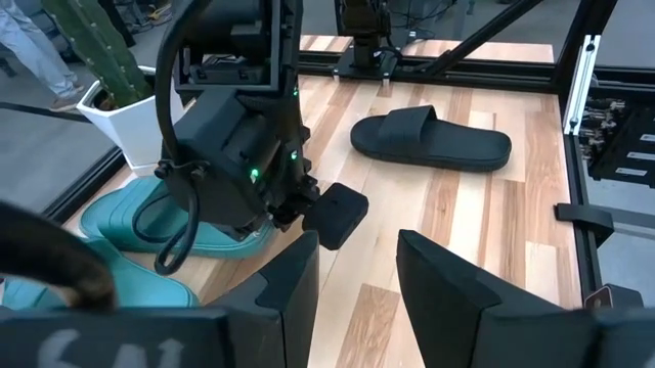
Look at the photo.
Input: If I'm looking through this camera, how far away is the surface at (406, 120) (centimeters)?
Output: It's roughly 50.5 cm from the lens.
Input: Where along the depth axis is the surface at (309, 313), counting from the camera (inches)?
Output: I'd estimate 3.2 in.
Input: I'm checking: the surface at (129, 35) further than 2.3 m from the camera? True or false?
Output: true
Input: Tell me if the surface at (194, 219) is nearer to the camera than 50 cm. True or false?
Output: true
